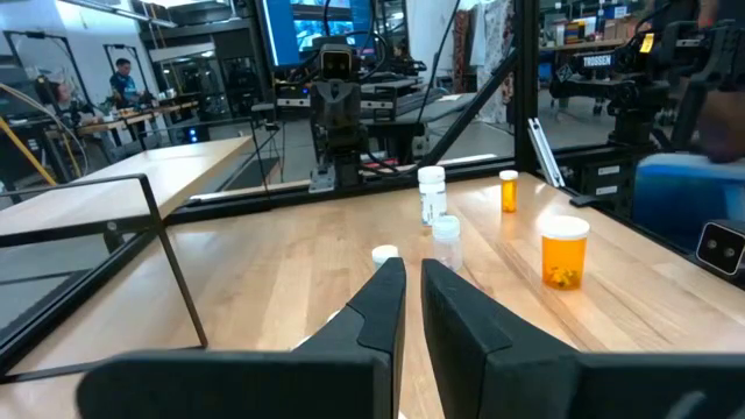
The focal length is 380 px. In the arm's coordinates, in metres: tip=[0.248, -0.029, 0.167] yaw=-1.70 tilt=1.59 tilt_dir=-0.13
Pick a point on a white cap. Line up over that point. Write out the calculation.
White cap: at (562, 227)
Spot straight below the gripper: below the image
Offset right in the image ≈ 0.163 m
Offset up in the image ≈ 0.254 m
Image right, in the arm's axes = (cos(yaw), sin(yaw)) = (cos(-1.70), sin(-1.70)) = (-0.129, -0.992)
Image up, in the arm's axes = (-sin(yaw), cos(yaw)) = (0.992, -0.129)
Move = offset right × image right + offset up × image up = 0.163 × (-0.129, -0.992) + 0.254 × (0.992, -0.129) = (0.231, -0.194) m
Goal = tip + move = (0.248, -0.029) + (0.231, -0.194) = (0.479, -0.223) m
Distance to move = √(0.231² + (-0.194)²) = 0.302 m
Lined up before moving (within 0.02 m)? 0.302 ≥ 0.02, so no
